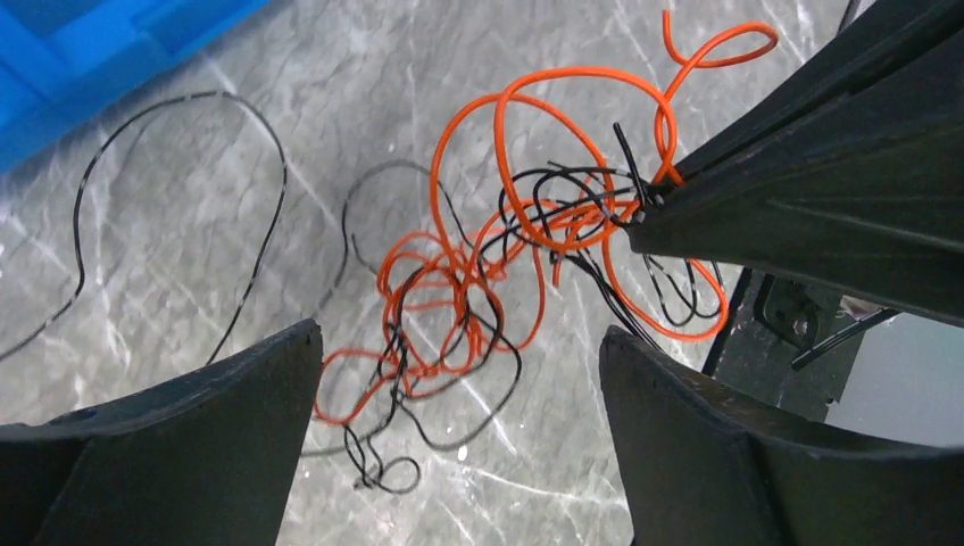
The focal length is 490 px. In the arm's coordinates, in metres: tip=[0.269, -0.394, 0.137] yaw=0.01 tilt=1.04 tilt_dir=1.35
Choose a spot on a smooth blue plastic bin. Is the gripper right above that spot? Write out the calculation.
Smooth blue plastic bin: pixel (85, 48)
Where the gripper would land: (390, 331)
Offset right in the image ~ -0.121 m
Offset up in the image ~ 0.098 m
Image right, in the arm's axes = (cos(yaw), sin(yaw)) = (cos(0.01), sin(0.01)) = (1.000, 0.010)
Image up, in the arm's axes = (-sin(yaw), cos(yaw)) = (-0.010, 1.000)
Move = offset right * image right + offset up * image up = -0.121 * (1.000, 0.010) + 0.098 * (-0.010, 1.000) = (-0.122, 0.097) m
Target = tip + move = (0.269, -0.394) + (-0.122, 0.097) = (0.147, -0.297) m
Length of the move = sqrt((-0.122)**2 + 0.097**2) = 0.156 m
Lined up (within 0.02 m)? 0.156 >= 0.02, so no
